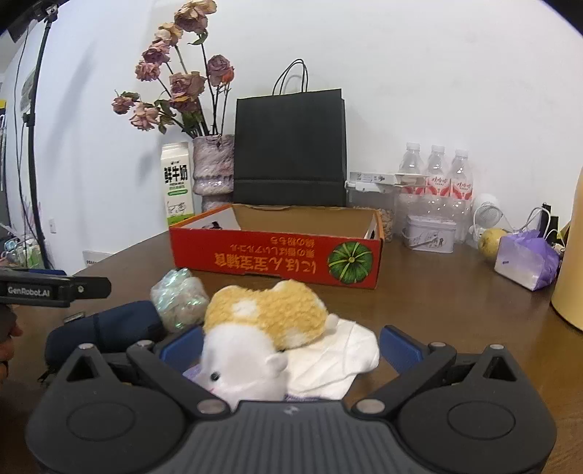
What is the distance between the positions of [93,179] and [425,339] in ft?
4.112

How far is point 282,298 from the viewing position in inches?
8.45

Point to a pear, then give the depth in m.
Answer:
(490, 243), 0.419 m

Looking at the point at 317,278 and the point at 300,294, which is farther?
the point at 317,278

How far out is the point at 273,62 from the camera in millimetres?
573

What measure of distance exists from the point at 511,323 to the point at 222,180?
627 millimetres

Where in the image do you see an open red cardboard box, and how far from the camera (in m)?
(277, 257), 0.371 m

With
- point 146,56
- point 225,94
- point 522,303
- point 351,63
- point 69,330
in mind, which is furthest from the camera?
point 225,94

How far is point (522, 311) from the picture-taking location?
0.271 meters

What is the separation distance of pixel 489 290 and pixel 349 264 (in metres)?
0.232

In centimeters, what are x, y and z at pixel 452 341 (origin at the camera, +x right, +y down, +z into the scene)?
(16.5, 8.1, 23.8)

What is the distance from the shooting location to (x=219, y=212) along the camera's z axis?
0.553 meters

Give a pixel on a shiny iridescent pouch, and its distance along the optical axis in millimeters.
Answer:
(179,299), 245 millimeters

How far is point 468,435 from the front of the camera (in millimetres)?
39

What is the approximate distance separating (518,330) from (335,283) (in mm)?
256

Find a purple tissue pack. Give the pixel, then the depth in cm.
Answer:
[525,261], 32.8 cm

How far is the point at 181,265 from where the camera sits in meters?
0.425

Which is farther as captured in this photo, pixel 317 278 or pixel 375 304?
pixel 317 278

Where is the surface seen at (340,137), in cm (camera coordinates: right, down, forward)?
(9.6, -25.1, 49.6)

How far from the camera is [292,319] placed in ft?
0.670

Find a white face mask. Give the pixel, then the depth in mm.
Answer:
(339, 361), 195 mm

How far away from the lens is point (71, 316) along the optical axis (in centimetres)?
27.2

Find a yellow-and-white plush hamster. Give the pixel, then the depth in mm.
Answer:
(262,321), 195 mm
